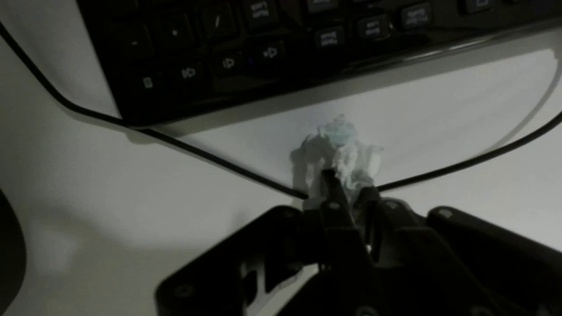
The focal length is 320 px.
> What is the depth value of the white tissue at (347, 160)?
~6.3 in
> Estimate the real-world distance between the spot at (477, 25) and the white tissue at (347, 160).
~3.2 in
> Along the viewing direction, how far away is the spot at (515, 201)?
~7.6 in
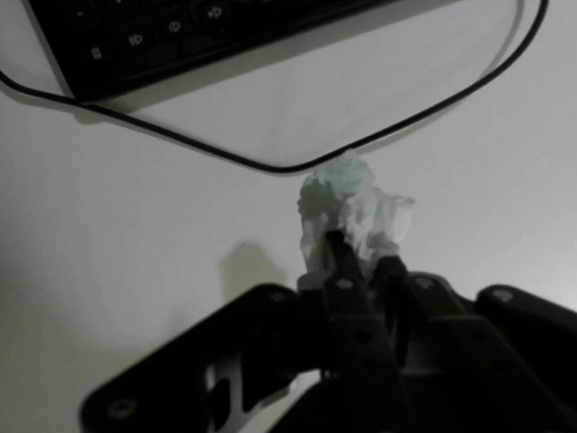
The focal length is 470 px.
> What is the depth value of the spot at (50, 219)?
~10.8 in
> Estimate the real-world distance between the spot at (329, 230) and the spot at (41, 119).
~7.0 in
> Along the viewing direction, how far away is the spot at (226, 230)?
~11.2 in
